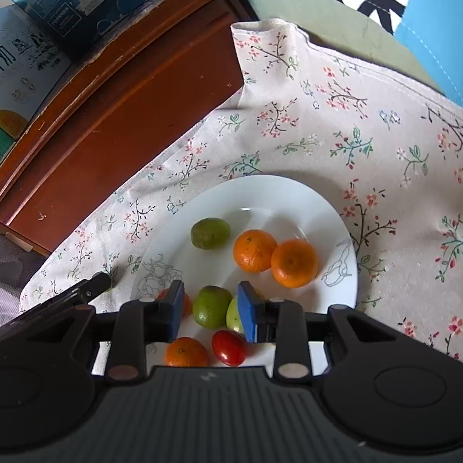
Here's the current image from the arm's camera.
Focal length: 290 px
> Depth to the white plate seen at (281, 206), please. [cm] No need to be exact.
23 centimeters.
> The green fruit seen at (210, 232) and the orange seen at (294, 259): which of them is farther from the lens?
The green fruit.
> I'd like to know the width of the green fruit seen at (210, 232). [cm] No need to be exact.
3 centimeters.
